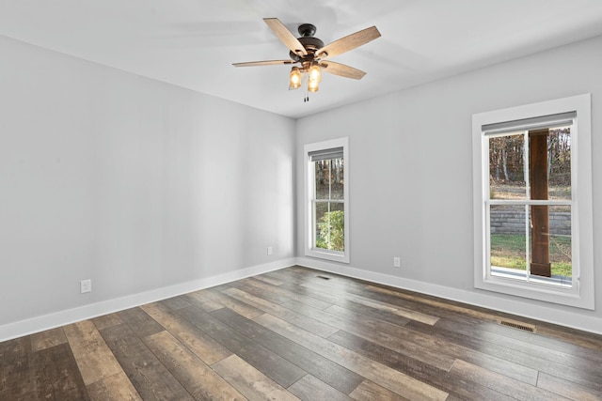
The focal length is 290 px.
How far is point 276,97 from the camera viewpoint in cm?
404

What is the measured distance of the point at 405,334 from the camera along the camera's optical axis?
2.54 meters

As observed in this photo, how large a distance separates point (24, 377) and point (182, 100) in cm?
304

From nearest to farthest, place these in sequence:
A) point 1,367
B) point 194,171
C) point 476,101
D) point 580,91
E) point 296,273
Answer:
point 1,367
point 580,91
point 476,101
point 194,171
point 296,273

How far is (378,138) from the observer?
4.05 m

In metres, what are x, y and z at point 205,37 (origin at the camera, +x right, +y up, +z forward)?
(-0.83, 1.43, 2.55)

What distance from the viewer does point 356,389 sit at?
1.85 meters

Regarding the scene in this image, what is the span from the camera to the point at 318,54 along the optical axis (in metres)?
2.37

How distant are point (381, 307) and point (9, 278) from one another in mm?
3502

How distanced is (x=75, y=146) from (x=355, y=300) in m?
3.36

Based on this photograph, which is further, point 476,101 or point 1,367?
point 476,101

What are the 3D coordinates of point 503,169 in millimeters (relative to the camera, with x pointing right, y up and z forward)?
(2194, 336, 3158)

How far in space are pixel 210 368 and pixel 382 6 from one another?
2.92 m

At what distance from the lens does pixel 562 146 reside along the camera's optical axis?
111 inches

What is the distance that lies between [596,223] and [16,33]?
5275 millimetres

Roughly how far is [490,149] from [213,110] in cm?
347

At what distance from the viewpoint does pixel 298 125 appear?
5.16 metres

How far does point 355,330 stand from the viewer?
104 inches

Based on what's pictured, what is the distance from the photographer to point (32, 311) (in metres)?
2.66

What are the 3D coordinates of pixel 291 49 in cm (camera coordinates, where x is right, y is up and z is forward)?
(-8, 120, 231)

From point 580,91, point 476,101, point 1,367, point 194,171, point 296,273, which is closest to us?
point 1,367

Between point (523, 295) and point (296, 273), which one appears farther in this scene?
point (296, 273)

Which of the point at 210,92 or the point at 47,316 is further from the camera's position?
the point at 210,92
